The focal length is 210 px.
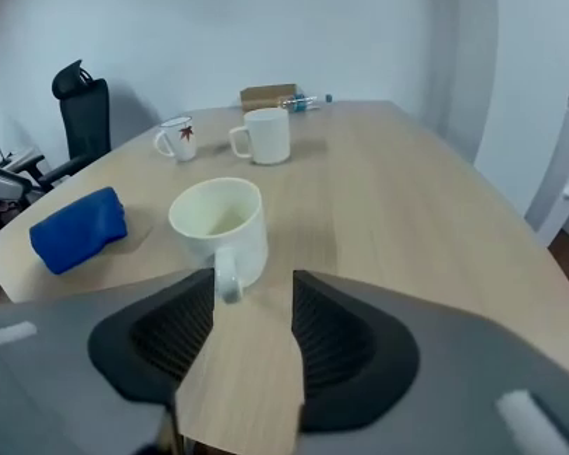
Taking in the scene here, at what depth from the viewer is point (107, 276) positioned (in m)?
0.219

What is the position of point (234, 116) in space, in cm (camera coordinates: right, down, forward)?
(-18.7, -41.7, 71.2)

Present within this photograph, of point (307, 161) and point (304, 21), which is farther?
point (304, 21)

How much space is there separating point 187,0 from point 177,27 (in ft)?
0.433

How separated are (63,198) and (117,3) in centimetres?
107.6

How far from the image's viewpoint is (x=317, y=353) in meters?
0.092

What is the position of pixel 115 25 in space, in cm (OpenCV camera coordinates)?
(-86.4, -98.1, 54.9)

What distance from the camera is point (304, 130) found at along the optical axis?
1.757 ft

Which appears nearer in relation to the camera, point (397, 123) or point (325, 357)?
point (325, 357)

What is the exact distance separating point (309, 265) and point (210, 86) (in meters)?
0.956

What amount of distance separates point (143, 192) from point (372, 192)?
41.1 cm

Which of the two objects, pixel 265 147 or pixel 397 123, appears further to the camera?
pixel 397 123

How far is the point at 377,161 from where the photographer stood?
0.383 m

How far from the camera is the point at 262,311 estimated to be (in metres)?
0.199

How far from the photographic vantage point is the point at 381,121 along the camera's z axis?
0.556 metres

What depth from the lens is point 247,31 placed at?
0.615 metres

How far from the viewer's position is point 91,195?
239mm

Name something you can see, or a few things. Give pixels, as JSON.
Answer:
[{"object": "mug", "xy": [219, 216]}]
